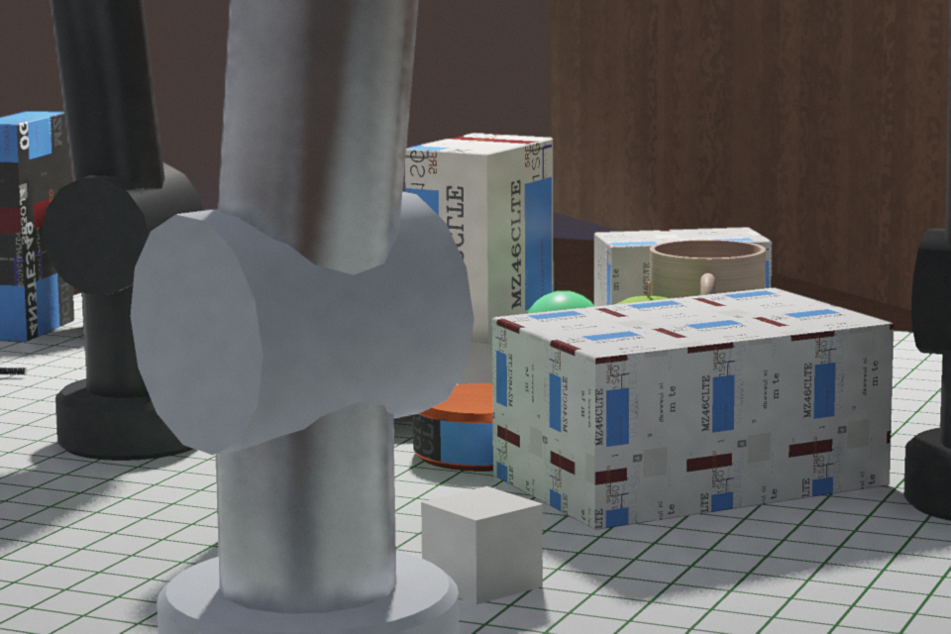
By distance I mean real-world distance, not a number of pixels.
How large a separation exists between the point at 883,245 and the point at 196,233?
450.1cm

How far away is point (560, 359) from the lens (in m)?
1.243

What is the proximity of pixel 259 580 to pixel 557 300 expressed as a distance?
618 mm

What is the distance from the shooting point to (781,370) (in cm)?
126.0

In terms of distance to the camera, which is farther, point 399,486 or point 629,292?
point 629,292

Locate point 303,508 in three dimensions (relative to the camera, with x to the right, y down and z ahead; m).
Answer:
(-0.073, 0.082, 0.979)

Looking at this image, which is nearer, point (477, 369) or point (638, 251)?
point (477, 369)

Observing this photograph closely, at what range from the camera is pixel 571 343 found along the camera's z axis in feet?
4.081

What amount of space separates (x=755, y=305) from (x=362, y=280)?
0.435m

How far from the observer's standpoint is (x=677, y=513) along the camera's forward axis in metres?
1.247

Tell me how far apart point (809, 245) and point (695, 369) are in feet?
14.485

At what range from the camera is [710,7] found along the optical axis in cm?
588.1

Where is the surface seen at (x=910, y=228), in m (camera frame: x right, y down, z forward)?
(0.992, -0.202, 5.227)

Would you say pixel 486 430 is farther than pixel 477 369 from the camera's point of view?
No

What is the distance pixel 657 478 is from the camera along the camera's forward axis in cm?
123.7

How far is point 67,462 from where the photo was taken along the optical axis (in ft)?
4.510

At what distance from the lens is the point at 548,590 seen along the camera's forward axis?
3.694 feet
